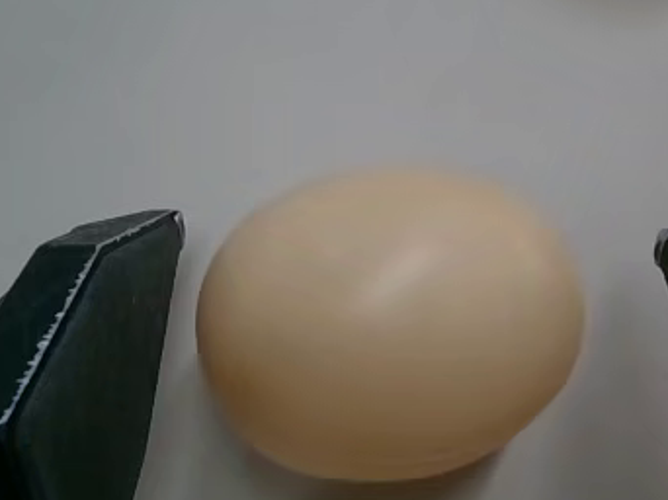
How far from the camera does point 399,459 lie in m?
0.085

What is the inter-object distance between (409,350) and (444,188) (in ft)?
0.070

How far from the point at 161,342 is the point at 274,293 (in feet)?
0.057

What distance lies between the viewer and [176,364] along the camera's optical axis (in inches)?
4.25

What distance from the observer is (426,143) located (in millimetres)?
126

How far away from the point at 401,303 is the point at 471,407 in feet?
0.044

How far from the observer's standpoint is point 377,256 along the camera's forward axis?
8.8cm

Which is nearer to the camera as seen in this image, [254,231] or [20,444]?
[20,444]

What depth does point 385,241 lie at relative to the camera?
3.49 inches

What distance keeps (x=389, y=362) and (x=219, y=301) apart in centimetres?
2.1

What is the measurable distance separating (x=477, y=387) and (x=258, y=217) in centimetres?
3.3

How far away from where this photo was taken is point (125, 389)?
0.081 m

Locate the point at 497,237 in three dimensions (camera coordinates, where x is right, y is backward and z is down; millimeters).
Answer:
(19, -91, -2)

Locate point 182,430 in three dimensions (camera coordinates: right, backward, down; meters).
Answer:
(-0.020, -0.105, 0.024)

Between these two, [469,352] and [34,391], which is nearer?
[34,391]

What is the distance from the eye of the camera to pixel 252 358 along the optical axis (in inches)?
3.43

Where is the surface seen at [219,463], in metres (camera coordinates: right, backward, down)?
(-0.015, -0.104, 0.028)

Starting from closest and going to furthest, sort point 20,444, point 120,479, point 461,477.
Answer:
point 20,444 → point 120,479 → point 461,477

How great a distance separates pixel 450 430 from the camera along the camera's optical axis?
0.084m

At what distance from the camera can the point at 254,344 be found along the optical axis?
0.087 m

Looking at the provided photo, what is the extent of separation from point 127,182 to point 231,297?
0.036 metres

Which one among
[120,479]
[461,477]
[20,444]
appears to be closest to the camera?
[20,444]

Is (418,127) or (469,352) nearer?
(469,352)
